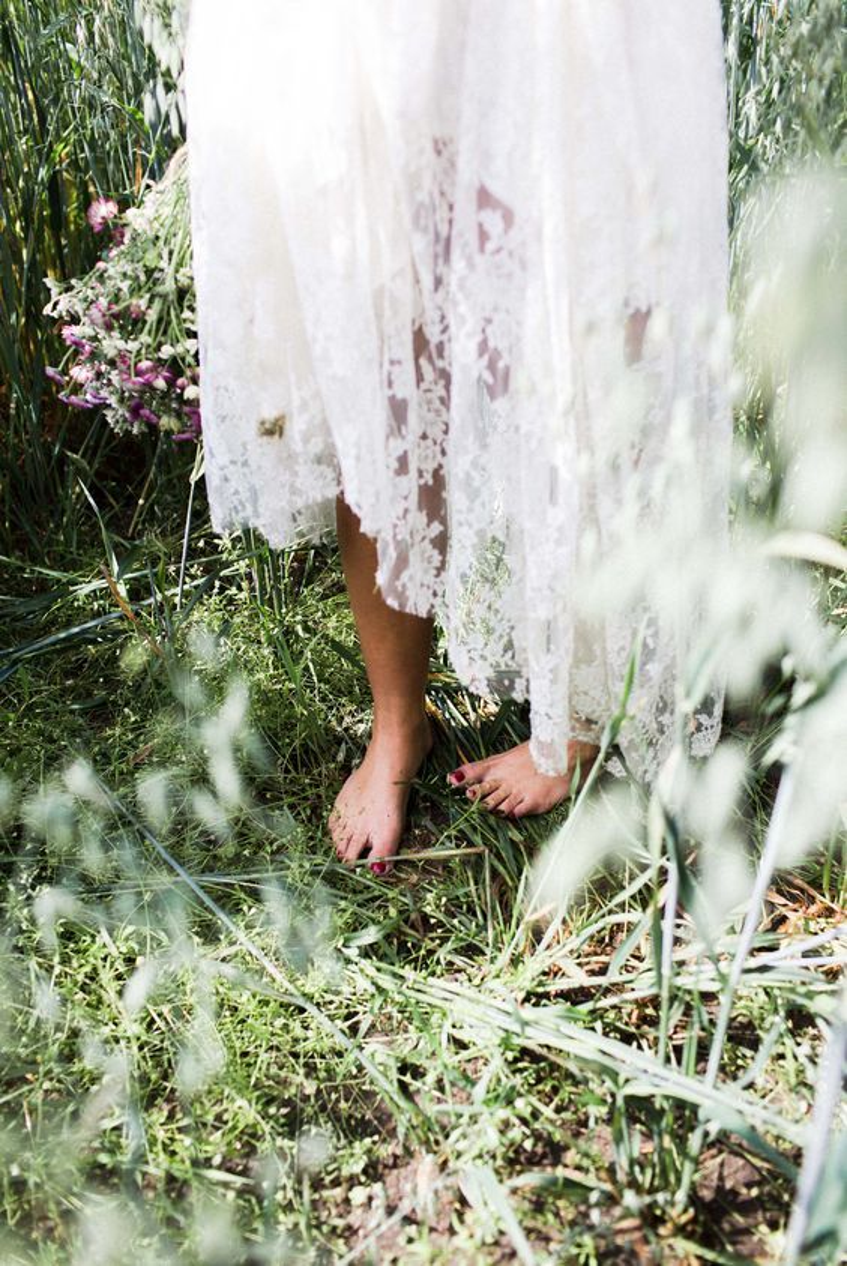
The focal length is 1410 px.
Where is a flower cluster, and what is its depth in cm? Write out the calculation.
Position in the image: (134, 316)
Edges: (125, 430), (182, 150)
Size in pixels = sqrt((182 - 125)^2 + (430 - 150)^2) = 286 px
Physical size ≈ 29.0 cm
Distance from the camera = focal length * physical size / size in pixels = 1410 * 29.0 / 286 = 143.0 cm
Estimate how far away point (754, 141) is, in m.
1.25
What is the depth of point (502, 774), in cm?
132.9
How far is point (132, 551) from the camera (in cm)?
161.3
